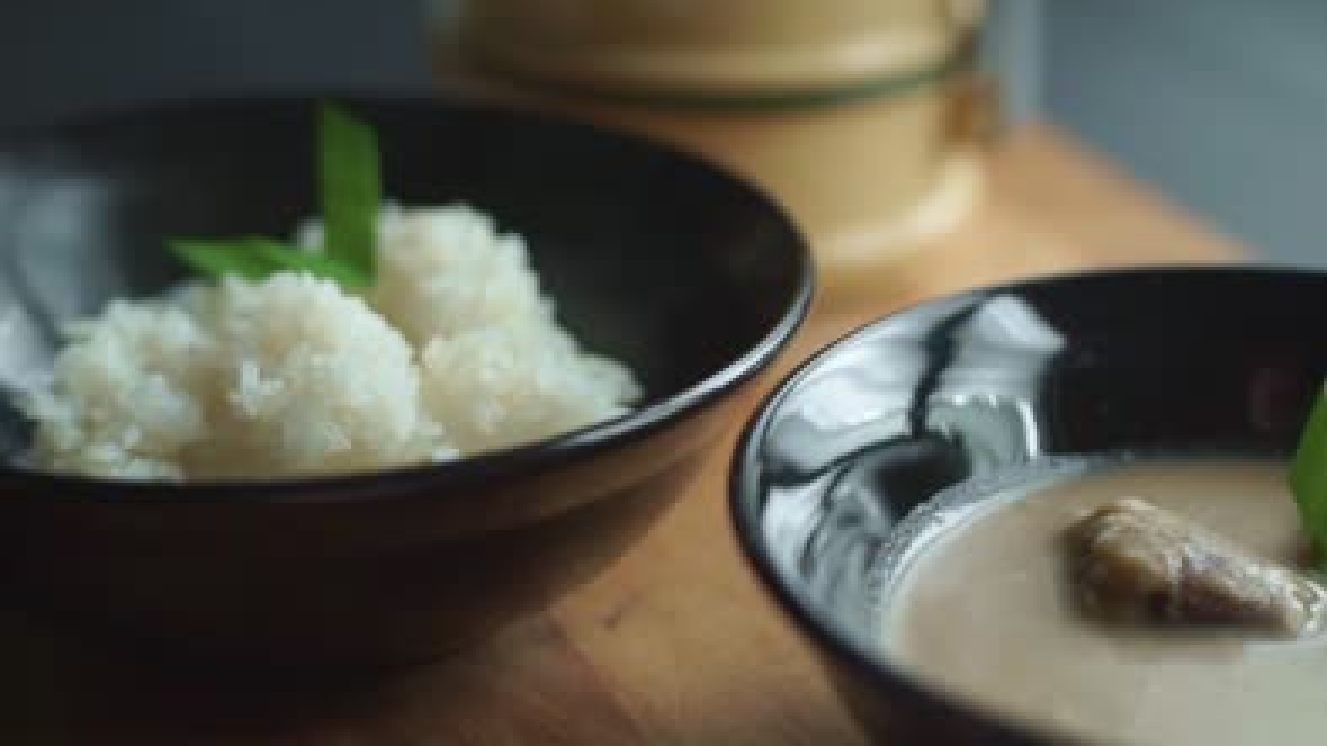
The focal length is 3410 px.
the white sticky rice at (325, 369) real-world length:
11.4 centimeters
